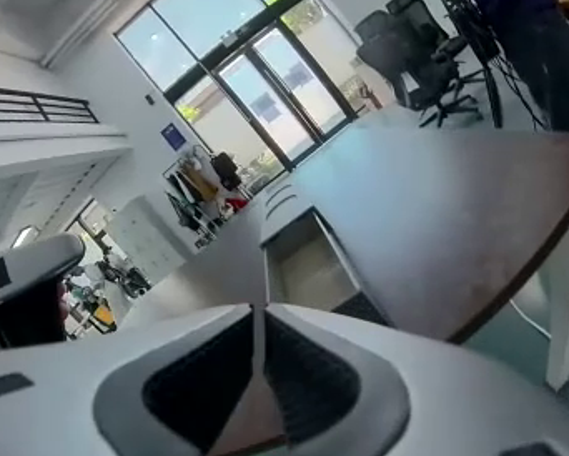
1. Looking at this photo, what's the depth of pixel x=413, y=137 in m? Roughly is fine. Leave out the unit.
0.6
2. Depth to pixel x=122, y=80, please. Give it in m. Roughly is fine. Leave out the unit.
3.6
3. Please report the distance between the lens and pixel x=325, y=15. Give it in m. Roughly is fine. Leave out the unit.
3.8
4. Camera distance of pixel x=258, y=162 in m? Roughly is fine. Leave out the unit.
4.7
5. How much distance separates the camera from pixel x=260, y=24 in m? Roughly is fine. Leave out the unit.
3.7
